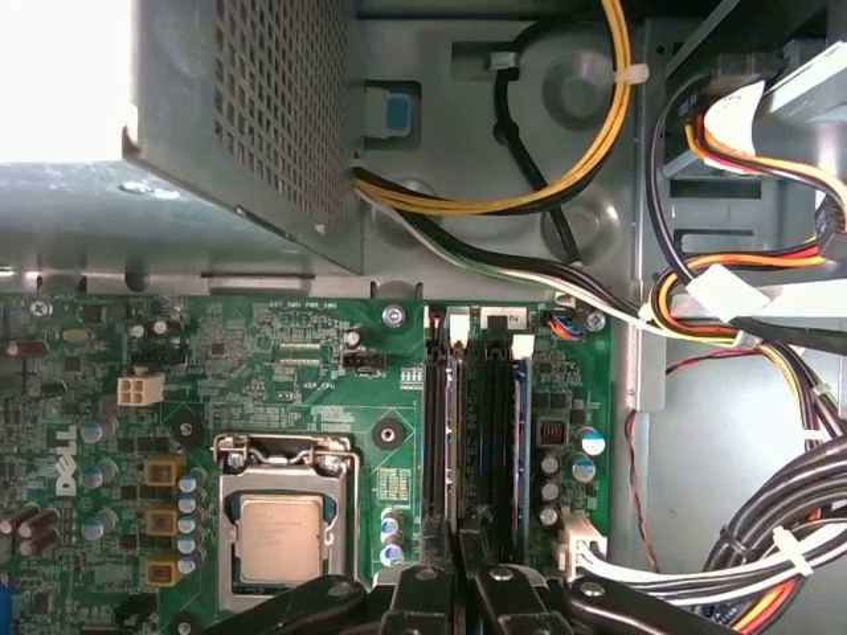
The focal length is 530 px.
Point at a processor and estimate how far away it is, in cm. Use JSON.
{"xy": [281, 543], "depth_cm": 18.7}
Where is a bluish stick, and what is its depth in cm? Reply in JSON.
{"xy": [520, 435], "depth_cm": 17.1}
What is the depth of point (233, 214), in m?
0.078
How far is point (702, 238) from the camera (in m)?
0.191
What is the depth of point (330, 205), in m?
0.142
